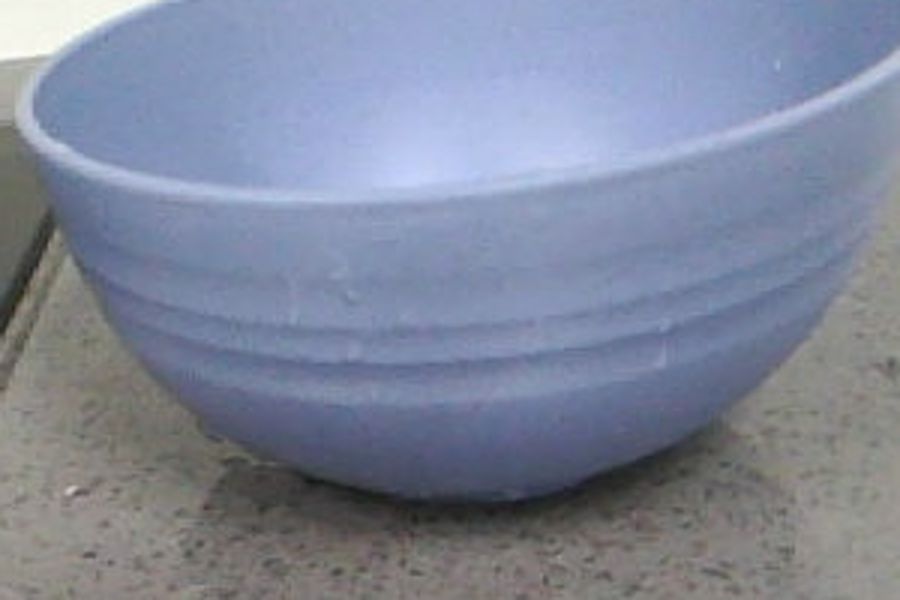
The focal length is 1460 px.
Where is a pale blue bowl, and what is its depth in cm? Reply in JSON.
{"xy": [457, 214], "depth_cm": 18.5}
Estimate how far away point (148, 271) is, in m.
0.21
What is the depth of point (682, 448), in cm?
26.5
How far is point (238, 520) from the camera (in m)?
0.27
